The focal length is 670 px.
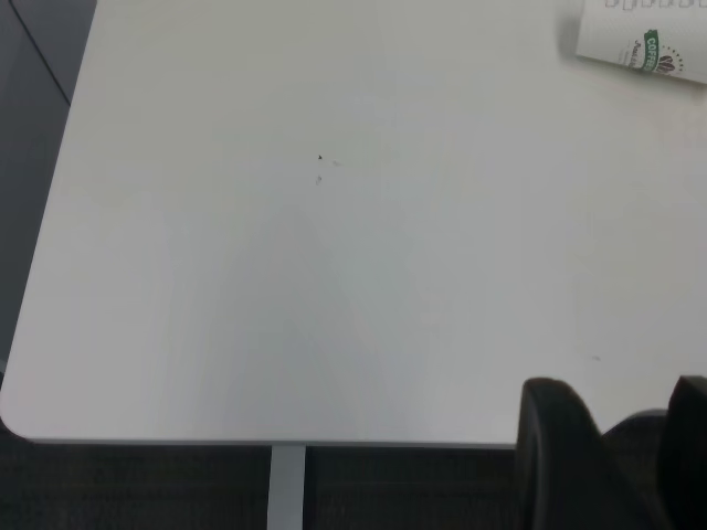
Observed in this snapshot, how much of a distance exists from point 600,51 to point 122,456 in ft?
4.01

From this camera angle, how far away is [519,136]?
0.57 metres

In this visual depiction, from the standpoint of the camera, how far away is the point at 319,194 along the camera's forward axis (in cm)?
55.3

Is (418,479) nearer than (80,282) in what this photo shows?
No

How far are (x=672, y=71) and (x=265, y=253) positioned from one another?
37.0 cm

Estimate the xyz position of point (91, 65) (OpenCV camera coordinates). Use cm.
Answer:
(-24.3, -18.7, 61.4)

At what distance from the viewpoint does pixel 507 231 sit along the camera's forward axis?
21.05 inches

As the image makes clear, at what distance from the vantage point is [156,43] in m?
0.62

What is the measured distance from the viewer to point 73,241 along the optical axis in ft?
1.77

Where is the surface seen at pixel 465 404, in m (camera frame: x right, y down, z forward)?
(0.074, 0.093, 0.477)

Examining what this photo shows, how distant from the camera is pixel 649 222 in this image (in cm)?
53.5

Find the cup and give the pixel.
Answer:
(651, 44)

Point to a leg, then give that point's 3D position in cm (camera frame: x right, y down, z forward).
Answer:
[287, 485], at (-14.7, 42.6, 136.0)

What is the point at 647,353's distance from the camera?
0.49 meters

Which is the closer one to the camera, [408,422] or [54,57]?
[408,422]

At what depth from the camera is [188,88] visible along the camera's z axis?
60.1 centimetres

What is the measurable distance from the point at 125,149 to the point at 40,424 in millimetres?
233

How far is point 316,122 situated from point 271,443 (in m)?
0.27

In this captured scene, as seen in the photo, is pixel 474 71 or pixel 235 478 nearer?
pixel 474 71
